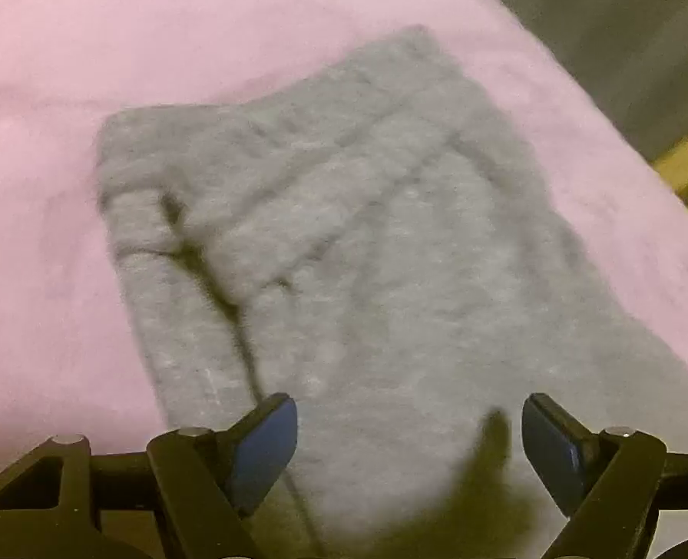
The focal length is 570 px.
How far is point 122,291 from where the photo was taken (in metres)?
0.177

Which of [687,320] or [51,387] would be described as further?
[687,320]

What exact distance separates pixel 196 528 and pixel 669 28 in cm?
114.0

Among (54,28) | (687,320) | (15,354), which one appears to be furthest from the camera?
(687,320)

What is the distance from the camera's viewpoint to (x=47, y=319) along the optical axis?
0.528 ft

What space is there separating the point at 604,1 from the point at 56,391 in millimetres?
1123

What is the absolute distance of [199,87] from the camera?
0.768ft

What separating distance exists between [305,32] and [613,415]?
242 millimetres

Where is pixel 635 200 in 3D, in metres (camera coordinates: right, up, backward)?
(0.210, 0.057, -0.376)

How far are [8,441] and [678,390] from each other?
0.276 metres

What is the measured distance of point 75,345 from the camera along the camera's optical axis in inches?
6.36

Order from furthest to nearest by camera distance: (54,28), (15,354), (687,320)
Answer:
1. (687,320)
2. (54,28)
3. (15,354)

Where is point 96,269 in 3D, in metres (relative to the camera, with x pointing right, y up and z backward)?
(-0.082, 0.003, -0.176)

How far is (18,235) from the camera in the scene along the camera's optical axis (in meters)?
0.168

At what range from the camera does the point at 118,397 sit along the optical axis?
0.161 metres

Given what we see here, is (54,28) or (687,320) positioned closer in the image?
(54,28)

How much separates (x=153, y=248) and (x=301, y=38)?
164 millimetres

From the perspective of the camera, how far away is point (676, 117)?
961 millimetres

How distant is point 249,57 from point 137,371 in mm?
161

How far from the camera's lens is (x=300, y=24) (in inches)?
11.39

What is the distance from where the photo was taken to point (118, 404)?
0.160 m

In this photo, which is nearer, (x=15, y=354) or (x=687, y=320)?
(x=15, y=354)

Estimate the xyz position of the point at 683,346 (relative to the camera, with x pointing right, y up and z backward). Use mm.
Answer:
(211, -44, -313)
